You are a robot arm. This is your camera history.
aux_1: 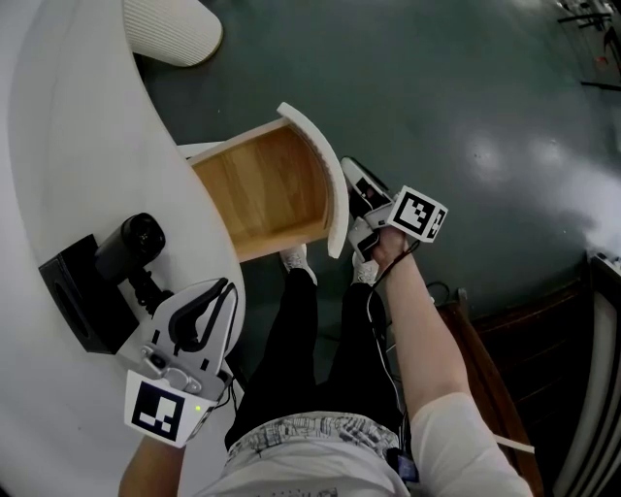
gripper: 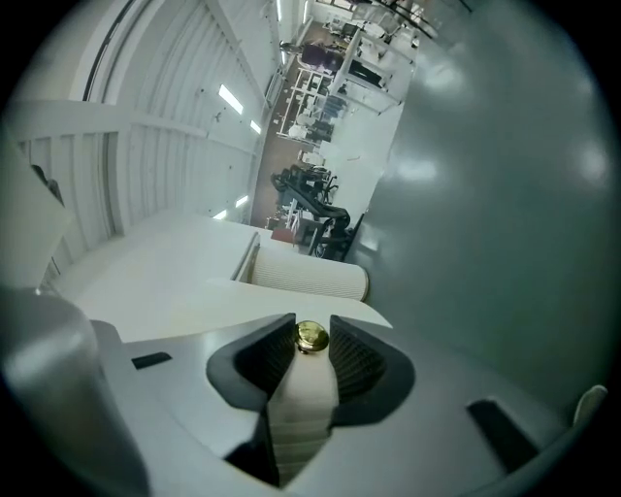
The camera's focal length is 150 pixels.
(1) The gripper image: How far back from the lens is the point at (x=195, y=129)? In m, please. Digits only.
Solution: 1.62
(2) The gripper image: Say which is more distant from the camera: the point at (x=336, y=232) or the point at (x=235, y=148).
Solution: point at (x=235, y=148)
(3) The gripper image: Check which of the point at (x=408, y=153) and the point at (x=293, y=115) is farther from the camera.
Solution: point at (x=293, y=115)
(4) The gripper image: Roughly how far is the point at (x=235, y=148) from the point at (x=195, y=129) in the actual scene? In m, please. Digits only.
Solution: 2.33
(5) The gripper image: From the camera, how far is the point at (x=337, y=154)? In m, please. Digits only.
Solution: 3.28
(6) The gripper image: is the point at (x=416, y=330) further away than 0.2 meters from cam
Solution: Yes.
